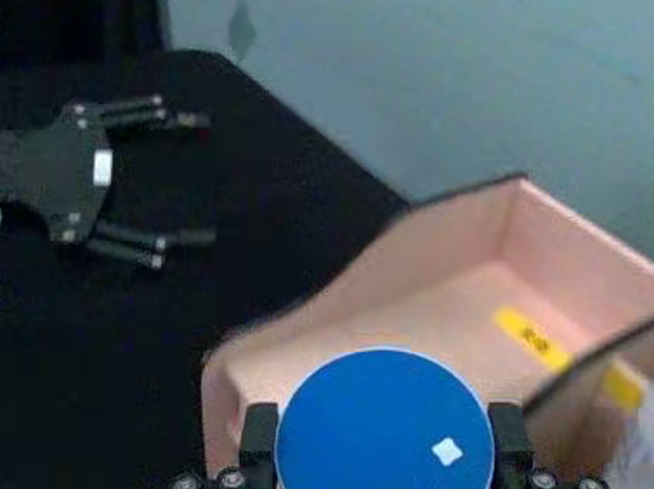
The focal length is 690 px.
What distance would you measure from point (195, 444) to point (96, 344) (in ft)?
0.334

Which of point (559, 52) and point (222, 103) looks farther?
point (222, 103)

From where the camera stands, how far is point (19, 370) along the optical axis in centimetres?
41.3

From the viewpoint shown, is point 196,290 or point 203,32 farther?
point 203,32

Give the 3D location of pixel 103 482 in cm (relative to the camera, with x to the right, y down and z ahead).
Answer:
(-11.5, 12.2, 35.9)

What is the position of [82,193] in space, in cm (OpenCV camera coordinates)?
(-11.9, -2.5, 33.5)

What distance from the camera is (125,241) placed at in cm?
33.1

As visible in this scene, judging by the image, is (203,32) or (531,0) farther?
(203,32)

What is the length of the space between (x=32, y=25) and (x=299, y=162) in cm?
50.3

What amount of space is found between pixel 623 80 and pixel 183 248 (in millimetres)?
271

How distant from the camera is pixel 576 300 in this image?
0.348 meters

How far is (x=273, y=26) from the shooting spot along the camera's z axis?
72.6 cm

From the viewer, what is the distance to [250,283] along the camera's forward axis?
0.497 m

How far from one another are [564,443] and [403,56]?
0.362 m

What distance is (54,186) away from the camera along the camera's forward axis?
0.333 m

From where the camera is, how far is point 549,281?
362 mm

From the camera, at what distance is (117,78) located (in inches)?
30.07
